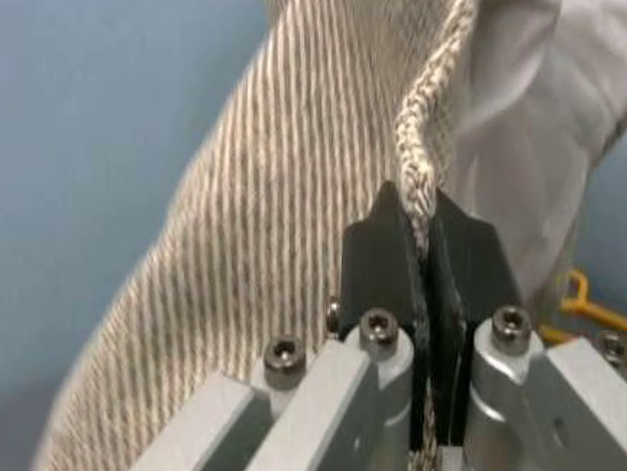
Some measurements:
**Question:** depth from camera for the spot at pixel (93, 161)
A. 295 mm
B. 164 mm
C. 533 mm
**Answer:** C.

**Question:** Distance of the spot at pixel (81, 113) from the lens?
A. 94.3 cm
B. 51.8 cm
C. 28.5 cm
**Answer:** B.

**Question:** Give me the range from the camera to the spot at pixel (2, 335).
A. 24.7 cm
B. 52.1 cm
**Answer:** B.

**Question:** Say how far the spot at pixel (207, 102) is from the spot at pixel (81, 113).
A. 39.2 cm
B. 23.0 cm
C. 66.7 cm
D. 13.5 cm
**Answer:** D.

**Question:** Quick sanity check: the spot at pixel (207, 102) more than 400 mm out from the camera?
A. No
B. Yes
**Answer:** B.

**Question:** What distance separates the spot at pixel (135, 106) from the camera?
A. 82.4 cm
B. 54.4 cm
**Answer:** B.

